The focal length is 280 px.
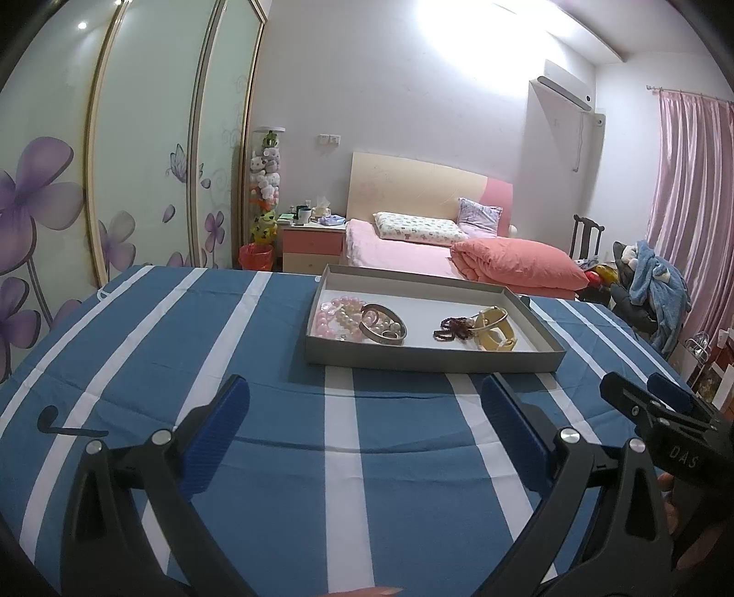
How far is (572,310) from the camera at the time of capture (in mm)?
517

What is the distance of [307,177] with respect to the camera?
2.090 m

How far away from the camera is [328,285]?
452 millimetres

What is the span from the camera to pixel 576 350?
1.202 feet

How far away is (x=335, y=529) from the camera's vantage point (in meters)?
0.140

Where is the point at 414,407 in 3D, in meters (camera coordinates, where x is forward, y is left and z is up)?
(0.251, -0.045, -0.102)

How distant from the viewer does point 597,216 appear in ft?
7.167

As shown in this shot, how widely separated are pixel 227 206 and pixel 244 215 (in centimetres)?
25.9

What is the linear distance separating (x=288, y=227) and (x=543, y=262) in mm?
1655

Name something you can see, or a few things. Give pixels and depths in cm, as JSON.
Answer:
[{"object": "tray", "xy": [431, 356], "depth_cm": 28.6}, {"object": "striped cloth", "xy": [275, 459], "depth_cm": 18.2}]

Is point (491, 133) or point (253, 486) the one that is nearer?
point (253, 486)

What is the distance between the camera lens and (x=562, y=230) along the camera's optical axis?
2490 mm

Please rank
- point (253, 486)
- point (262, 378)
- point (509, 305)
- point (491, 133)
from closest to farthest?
point (253, 486), point (262, 378), point (509, 305), point (491, 133)

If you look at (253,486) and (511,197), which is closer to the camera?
(253,486)

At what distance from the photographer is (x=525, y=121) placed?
1.972m

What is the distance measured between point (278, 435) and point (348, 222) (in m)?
2.049

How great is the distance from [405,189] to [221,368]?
7.118ft

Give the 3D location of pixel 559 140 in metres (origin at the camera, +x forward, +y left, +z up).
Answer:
(2.059, -2.002, 1.647)
